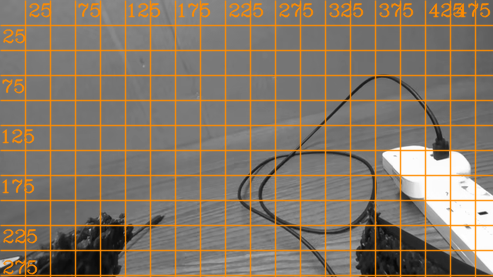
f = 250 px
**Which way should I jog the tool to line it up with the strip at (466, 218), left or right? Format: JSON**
{"result": "right"}

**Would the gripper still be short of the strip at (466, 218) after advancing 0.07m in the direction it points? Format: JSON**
{"result": true}

